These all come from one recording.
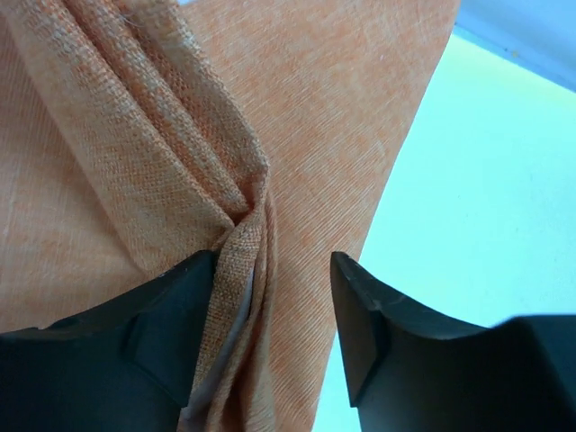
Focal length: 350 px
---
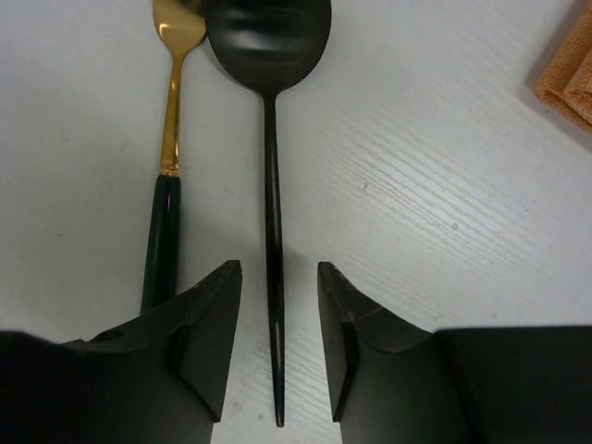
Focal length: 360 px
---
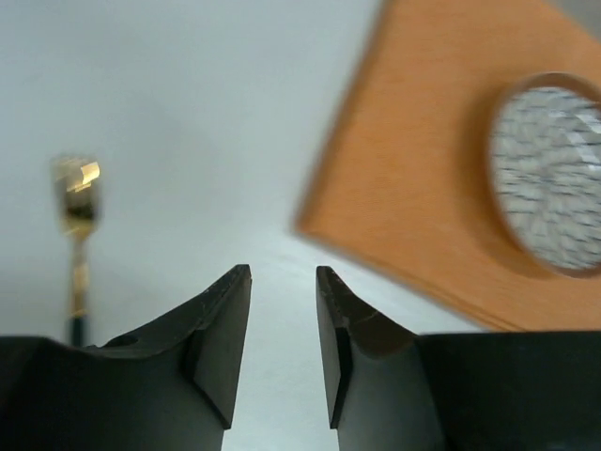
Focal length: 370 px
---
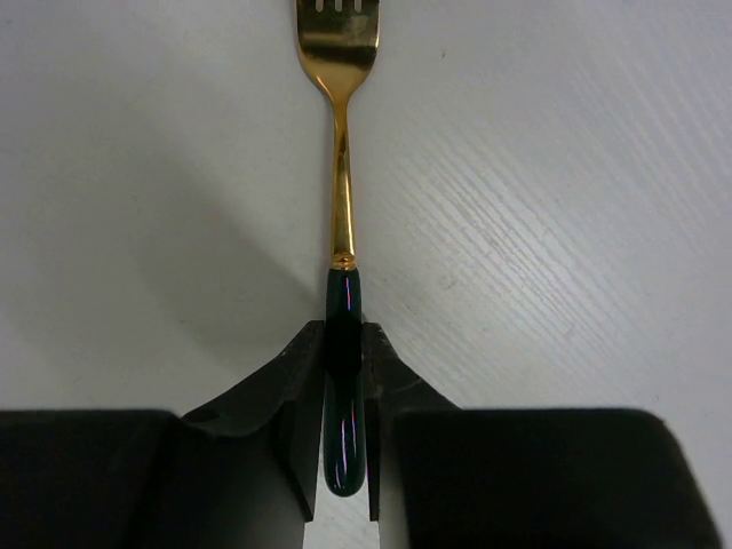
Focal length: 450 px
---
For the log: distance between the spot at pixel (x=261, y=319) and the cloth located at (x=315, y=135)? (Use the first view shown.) Approximately 10.9 centimetres.
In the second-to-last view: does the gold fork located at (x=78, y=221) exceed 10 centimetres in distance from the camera Yes.
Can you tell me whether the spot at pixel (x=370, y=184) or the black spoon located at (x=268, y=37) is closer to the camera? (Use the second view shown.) The black spoon located at (x=268, y=37).
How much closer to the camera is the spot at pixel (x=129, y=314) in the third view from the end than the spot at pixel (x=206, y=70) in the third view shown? 12.3 centimetres.
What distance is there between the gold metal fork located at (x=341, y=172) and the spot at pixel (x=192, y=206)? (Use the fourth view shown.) Approximately 4.7 centimetres.
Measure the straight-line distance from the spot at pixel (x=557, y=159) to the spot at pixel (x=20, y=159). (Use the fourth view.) Approximately 16.7 centimetres.
